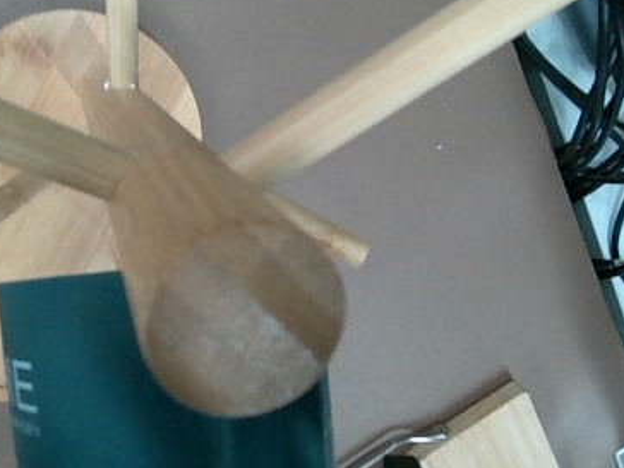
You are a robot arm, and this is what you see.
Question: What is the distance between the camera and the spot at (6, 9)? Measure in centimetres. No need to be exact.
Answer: 30 cm

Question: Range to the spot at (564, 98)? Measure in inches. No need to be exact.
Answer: 17 in

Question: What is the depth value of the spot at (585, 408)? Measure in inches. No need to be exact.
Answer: 21 in

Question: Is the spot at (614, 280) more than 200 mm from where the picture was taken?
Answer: Yes

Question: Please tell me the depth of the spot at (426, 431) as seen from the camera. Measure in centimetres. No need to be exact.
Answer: 47 cm

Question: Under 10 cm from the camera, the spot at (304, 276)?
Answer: Yes

